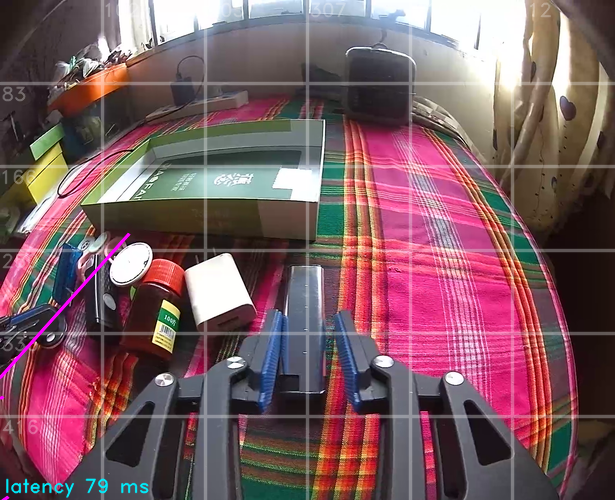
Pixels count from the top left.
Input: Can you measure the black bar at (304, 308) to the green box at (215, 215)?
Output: 0.090 meters.
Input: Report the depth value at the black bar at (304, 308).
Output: 0.123 meters.
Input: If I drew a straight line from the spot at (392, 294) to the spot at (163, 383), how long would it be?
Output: 0.129 meters.
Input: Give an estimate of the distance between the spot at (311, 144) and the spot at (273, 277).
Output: 0.177 meters.
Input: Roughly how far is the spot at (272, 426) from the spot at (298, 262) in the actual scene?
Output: 0.101 meters.
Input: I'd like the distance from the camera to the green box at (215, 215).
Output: 0.156 meters.
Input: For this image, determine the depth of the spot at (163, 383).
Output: 0.060 meters.
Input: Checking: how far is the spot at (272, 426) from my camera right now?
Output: 0.093 meters.
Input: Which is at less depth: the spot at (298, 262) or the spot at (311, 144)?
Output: The spot at (298, 262).
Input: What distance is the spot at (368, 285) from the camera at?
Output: 0.143 meters.
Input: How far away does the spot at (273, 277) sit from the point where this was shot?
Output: 0.148 meters.
